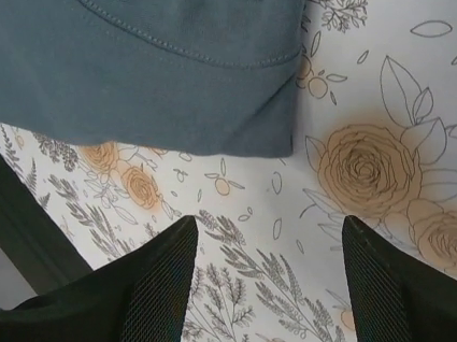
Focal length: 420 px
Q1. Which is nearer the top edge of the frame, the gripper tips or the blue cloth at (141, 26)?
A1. the blue cloth at (141, 26)

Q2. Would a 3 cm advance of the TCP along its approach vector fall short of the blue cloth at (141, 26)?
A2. yes

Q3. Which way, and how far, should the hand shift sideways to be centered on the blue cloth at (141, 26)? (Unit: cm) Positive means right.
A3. -5.0

